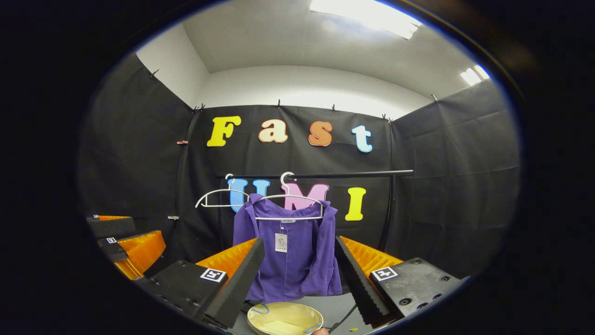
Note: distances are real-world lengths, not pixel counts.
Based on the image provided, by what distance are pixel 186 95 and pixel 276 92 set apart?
1298 mm

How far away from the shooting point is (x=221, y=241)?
0.947 m

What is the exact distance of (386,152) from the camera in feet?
3.853

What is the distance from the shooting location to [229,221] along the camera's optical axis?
0.951m

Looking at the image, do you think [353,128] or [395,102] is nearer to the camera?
[353,128]

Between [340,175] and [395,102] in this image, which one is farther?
[395,102]

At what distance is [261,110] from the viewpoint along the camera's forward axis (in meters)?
1.152

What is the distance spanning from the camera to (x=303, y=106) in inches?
47.90

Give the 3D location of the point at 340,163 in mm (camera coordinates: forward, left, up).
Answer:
(1119, -325, 68)

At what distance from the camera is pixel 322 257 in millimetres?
503

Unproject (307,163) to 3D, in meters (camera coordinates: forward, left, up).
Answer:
(1.097, -0.063, 0.069)

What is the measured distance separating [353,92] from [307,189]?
1.650 metres

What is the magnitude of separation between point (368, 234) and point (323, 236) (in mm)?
804

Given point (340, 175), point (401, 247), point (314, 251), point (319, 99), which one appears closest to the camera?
point (340, 175)

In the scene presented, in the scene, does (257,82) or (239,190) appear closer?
(239,190)

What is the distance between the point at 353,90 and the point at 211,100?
1953 mm

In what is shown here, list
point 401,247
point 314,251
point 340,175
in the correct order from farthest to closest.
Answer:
point 401,247
point 314,251
point 340,175

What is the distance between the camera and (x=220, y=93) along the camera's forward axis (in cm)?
158.2

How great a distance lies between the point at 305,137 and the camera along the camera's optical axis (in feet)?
3.720

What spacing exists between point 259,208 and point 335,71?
2.386 meters

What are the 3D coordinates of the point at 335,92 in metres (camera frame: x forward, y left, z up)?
(1.684, -0.489, 1.183)

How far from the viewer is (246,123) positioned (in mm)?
1101

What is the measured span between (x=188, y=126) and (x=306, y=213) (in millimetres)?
1276
